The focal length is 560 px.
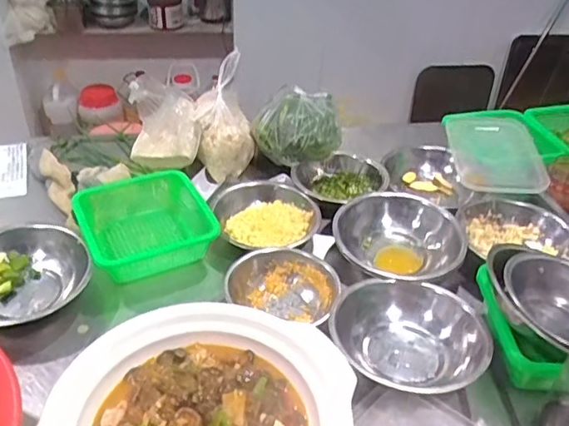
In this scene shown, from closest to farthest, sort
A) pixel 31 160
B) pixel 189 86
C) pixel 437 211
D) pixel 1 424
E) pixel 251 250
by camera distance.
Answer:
pixel 1 424
pixel 251 250
pixel 437 211
pixel 31 160
pixel 189 86

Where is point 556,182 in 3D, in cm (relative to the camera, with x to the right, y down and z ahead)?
(46.6, -5.2, 96.6)

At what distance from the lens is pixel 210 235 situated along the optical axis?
2.593 feet

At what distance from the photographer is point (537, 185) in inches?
36.99

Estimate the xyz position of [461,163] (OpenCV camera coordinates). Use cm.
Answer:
(31.5, -8.8, 100.4)

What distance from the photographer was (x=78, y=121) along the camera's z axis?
2.441 metres

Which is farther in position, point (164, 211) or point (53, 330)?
point (164, 211)

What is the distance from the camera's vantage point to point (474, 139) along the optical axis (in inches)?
40.77

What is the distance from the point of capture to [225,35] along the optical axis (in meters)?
2.098

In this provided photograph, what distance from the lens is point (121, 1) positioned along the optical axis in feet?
7.008

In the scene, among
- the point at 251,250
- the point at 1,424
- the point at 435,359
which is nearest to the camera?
the point at 1,424

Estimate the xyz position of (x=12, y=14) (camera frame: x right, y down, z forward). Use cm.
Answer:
(-102.0, -74.3, 211.3)

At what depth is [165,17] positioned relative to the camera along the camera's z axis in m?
2.155

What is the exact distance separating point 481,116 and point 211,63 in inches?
49.55

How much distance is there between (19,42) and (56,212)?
155.0 cm

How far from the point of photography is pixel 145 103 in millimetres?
898

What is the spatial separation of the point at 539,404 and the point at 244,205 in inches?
19.09

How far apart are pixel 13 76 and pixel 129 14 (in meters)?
0.522

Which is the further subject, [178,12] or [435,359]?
[178,12]

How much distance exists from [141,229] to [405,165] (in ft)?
1.546

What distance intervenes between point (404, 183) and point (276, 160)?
0.234 metres

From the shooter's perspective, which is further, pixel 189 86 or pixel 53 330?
pixel 189 86

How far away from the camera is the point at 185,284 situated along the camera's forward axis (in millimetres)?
780
